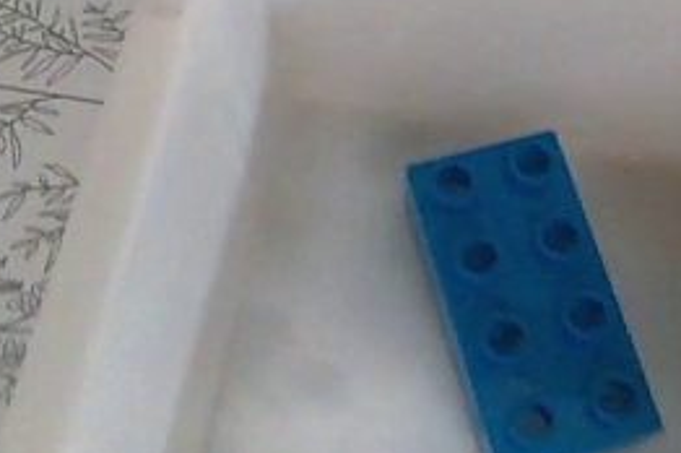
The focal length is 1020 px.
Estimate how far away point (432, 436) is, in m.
0.203
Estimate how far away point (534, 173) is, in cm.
19.7
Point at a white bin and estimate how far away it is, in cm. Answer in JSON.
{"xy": [237, 410], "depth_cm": 20.5}
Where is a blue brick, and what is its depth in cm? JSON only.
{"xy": [544, 350], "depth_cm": 18.8}
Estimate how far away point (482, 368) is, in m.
0.186
